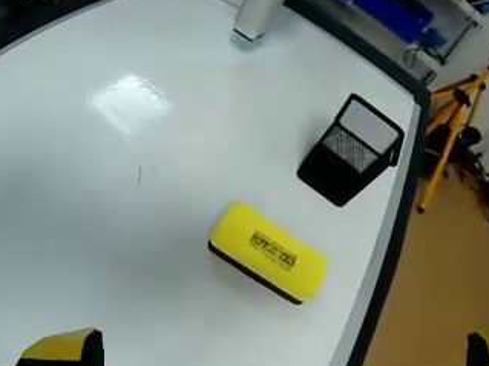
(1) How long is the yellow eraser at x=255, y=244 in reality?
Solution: 113 millimetres
